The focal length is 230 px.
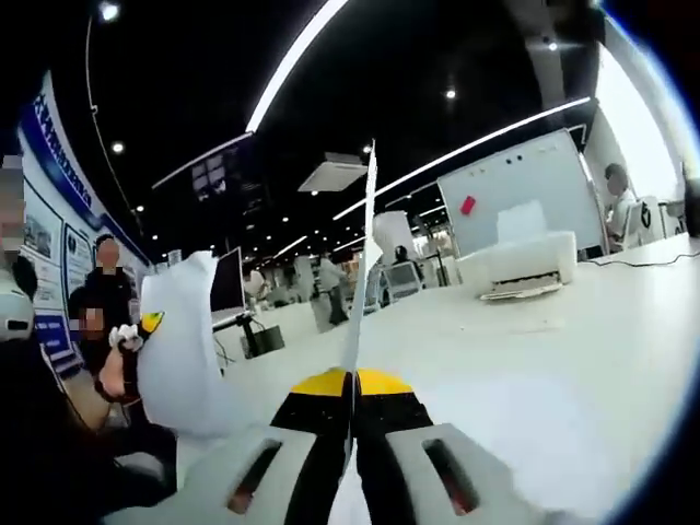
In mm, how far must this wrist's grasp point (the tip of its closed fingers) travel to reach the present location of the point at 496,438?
172

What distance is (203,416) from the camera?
0.711ft

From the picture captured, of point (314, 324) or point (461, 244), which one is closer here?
point (461, 244)

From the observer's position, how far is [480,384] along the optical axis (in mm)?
245

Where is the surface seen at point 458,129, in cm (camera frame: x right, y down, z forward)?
(180.3, -227.2, 304.8)

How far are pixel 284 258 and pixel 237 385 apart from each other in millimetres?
4771

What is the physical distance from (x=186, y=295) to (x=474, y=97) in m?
3.654

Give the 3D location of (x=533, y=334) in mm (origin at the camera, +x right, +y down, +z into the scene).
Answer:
(329, 124, 305)

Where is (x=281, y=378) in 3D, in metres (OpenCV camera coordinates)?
(-0.152, 0.249, 0.447)

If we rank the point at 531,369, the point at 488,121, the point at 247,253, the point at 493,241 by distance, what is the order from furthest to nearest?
1. the point at 247,253
2. the point at 488,121
3. the point at 493,241
4. the point at 531,369

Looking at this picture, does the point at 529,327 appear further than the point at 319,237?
No

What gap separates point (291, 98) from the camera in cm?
201.2

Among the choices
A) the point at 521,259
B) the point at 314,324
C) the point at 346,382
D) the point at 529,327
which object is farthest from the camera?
the point at 314,324

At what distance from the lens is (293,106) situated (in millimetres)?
2149

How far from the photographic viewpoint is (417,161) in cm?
408.4

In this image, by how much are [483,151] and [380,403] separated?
5.150 m

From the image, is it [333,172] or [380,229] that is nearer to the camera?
[333,172]

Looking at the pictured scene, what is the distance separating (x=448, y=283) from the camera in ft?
12.750

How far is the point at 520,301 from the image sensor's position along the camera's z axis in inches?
19.49

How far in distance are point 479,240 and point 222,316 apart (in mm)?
1274

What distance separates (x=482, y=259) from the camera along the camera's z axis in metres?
0.649

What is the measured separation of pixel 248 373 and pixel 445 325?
1.716 feet

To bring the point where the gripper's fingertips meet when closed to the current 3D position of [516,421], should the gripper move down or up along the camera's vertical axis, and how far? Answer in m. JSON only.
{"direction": "down", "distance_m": 0.105}

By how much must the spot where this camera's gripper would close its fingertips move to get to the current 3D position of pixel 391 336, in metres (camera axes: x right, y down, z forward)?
(0.096, 0.133, 0.460)

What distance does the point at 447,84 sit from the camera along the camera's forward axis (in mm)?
2015

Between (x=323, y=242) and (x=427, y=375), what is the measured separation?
481.3cm

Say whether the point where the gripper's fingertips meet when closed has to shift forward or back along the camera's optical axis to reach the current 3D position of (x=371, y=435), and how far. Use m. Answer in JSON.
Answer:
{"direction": "back", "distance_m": 0.070}
